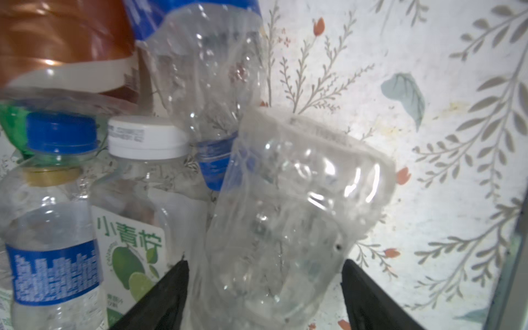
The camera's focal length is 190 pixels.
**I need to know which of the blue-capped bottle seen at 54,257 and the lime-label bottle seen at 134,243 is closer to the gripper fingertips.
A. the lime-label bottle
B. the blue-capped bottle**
A

